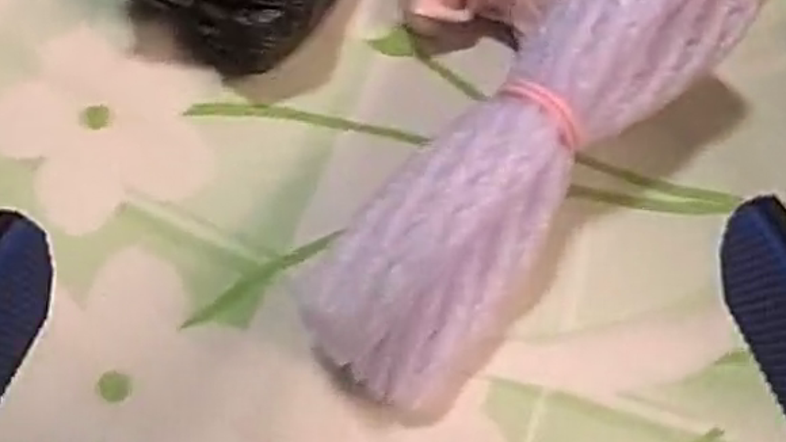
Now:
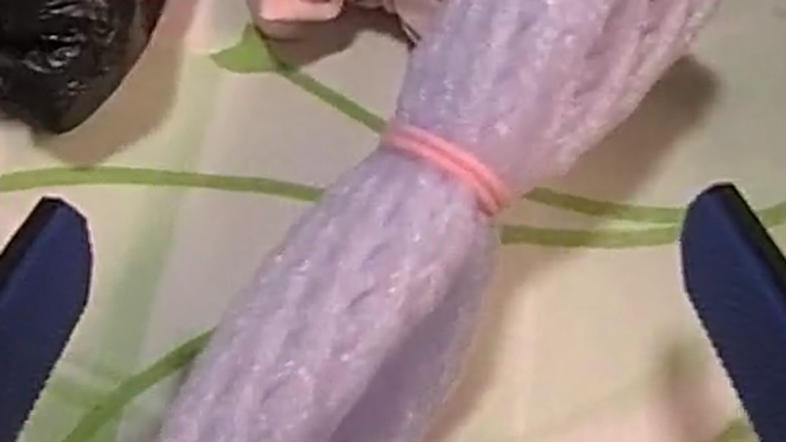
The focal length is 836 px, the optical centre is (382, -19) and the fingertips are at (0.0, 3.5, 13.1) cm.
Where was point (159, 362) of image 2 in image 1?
[302, 248]
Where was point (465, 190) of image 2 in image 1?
[552, 122]
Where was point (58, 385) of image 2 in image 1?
[224, 259]
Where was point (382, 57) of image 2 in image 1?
[496, 56]
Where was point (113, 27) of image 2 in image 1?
[305, 1]
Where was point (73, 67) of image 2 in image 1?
[274, 25]
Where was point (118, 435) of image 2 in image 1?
[264, 295]
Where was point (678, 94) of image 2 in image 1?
[715, 110]
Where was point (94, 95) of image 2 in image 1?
[281, 51]
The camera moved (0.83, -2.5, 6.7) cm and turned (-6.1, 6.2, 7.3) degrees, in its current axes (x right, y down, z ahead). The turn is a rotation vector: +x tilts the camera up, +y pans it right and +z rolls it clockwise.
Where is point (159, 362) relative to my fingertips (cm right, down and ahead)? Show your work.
Match in image 1: (302, 248)
Lens distortion: too large to triangulate
Estimated depth ~ 15.2 cm
Right of the camera ~ -4.5 cm
Down from the camera ~ 7.7 cm
Offset = (right, down, depth) - fingertips = (-4.5, 7.7, 15.2) - (0.0, 3.5, 13.1) = (-4.5, 4.2, 2.1) cm
Is that point where the fingertips would close? no
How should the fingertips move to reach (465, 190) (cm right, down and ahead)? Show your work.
Match in image 1: (552, 122)
Lens distortion: small
Without the rotation = (552, 122) rotated by (6.1, -6.2, -7.3) degrees = (469, 14)
Parallax in y = 14 - 190 = -176 px
Pixels from centre = 14 - (-19) = 33 px
Depth = (focal length * move down - pixels from centre * move ahead) / parallax = (836 * (-2.5) - 33 * 6.7) / (-176) = (-2090 - 221.1) / (-176) = -2311.1 / (-176) = 13.1 cm
Right of the camera = (x - centre x) * depth / focal length = (465 - 382) * 13.1 / 836 = 1.3 cm
Down from the camera = (y - centre y) * depth / focal length = (190 - (-19)) * 13.1 / 836 = 3.3 cm
Offset = (right, down, depth) - fingertips = (1.3, 3.3, 13.1) - (0.0, 3.5, 13.1) = (1.3, -0.2, 0.0) cm
Is that point where the fingertips would close? yes
